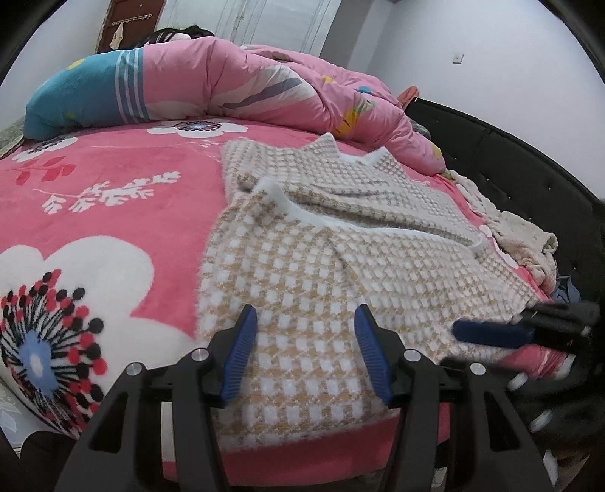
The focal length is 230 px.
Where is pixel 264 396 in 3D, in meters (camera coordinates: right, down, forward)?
(-0.018, 0.066, 0.092)

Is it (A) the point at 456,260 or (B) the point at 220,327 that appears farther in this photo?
(A) the point at 456,260

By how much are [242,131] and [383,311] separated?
1.702 feet

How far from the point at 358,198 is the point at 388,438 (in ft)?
0.794

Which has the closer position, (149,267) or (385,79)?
(149,267)

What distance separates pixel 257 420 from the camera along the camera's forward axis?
0.083 meters

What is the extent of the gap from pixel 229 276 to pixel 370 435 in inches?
5.16

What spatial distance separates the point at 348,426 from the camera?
0.092m

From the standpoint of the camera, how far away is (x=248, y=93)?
1.746ft

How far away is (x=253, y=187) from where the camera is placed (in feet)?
0.655

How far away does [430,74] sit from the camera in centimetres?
111.2

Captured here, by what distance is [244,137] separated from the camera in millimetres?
457

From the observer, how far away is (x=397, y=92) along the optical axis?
1532 mm

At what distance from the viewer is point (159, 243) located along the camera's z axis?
154 millimetres

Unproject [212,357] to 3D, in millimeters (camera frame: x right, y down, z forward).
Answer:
(-34, 38, 76)

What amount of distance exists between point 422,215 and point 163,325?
0.972 feet

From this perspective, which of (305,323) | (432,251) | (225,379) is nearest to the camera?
(225,379)
